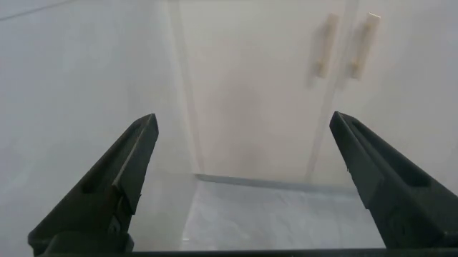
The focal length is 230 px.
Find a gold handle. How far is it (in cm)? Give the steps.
Location: (373, 21)
Opposite edges: (354, 77), (374, 14)
Apparent span = sqrt((374 - 354)**2 + (77 - 14)**2) = 66 px
True span ~ 15.2 cm
Distance = focal length * true span / apparent span = 230 * 15.2 / 66 = 53.0 cm
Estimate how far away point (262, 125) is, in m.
0.77
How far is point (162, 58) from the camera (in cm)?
59.5
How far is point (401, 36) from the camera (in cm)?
53.9
